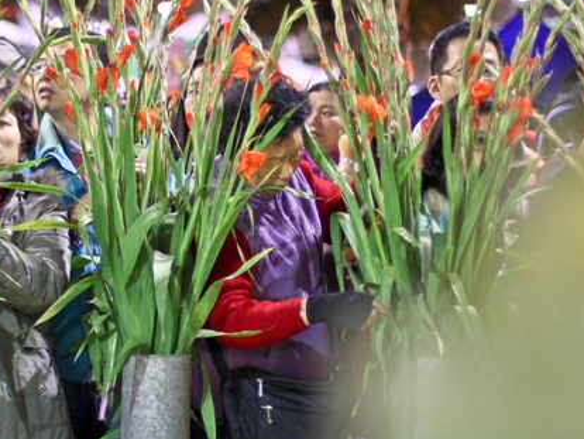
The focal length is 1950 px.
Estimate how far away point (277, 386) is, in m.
4.305
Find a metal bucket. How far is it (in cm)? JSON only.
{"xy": [155, 428], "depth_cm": 381.9}
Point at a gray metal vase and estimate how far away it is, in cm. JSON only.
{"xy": [425, 434], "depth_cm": 337.9}
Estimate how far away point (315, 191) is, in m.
4.647
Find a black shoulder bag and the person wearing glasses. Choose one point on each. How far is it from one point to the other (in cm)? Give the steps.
Black shoulder bag: pixel (287, 417), depth ≈ 429.6 cm
Person wearing glasses: pixel (454, 69), depth ≈ 458.3 cm
Offset in the image plane ≈ 88.4 cm
Depth offset = 458.3 − 429.6 = 28.7 cm
Distance = √(offset in the image plane² + depth offset²) = √(88.4² + 28.7²) = 92.9 cm
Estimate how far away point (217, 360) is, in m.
4.340
